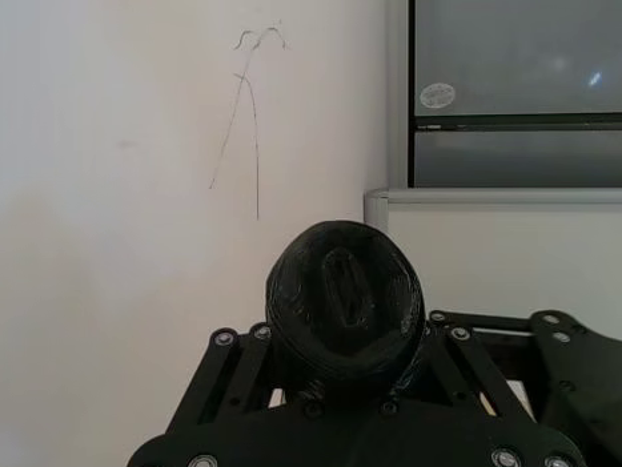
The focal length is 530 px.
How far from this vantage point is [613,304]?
0.879 metres

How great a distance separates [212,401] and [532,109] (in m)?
1.153

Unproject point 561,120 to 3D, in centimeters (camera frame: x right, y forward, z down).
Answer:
(55.0, 112.6, -24.9)

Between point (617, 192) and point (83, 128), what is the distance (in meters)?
0.862

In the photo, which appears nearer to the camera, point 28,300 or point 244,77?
point 28,300

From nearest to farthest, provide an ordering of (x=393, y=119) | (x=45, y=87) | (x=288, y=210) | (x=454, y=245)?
(x=45, y=87) → (x=288, y=210) → (x=454, y=245) → (x=393, y=119)

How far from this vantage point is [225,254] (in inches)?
15.84

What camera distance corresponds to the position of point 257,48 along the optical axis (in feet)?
1.385

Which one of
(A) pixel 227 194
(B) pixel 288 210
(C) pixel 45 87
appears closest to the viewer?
(C) pixel 45 87

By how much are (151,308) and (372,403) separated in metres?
0.213

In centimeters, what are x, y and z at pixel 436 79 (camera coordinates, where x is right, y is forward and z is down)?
(27.7, 114.5, -34.2)

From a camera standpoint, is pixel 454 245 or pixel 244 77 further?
pixel 454 245

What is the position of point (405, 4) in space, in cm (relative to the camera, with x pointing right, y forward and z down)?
(19.6, 106.6, -47.3)

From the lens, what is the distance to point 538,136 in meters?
1.141

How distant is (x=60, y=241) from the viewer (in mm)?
236

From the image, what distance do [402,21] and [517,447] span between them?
3.558ft

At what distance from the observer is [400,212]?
913mm

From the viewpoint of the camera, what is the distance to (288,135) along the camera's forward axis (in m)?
0.514

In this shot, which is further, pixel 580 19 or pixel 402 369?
pixel 580 19

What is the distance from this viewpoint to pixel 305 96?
1.823 ft

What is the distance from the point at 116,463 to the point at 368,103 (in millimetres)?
739

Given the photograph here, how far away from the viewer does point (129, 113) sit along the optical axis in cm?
27.2

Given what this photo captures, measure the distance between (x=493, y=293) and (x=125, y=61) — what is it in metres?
0.791
